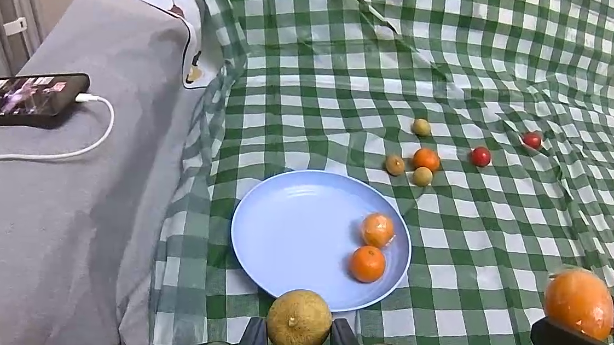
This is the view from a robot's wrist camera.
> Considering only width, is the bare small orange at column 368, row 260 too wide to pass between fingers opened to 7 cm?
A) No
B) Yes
A
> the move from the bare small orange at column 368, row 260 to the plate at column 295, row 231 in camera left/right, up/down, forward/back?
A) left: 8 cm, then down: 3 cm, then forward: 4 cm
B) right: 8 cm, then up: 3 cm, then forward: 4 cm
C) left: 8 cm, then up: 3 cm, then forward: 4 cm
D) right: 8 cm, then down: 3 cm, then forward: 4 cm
C
